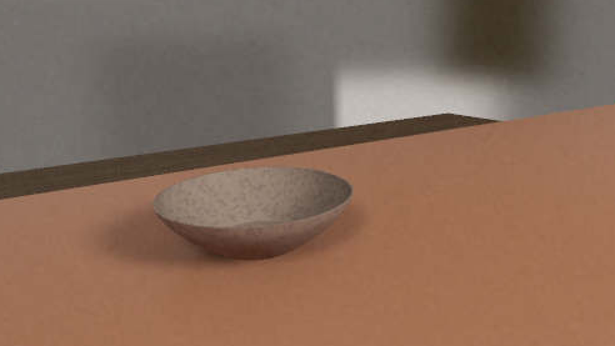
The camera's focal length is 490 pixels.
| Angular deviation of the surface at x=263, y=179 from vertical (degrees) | 36 |
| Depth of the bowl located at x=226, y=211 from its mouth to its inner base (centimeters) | 2.9 |
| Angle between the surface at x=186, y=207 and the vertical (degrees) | 45 |
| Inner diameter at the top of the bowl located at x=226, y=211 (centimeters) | 11.5 |
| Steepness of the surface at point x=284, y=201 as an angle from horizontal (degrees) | 39 |
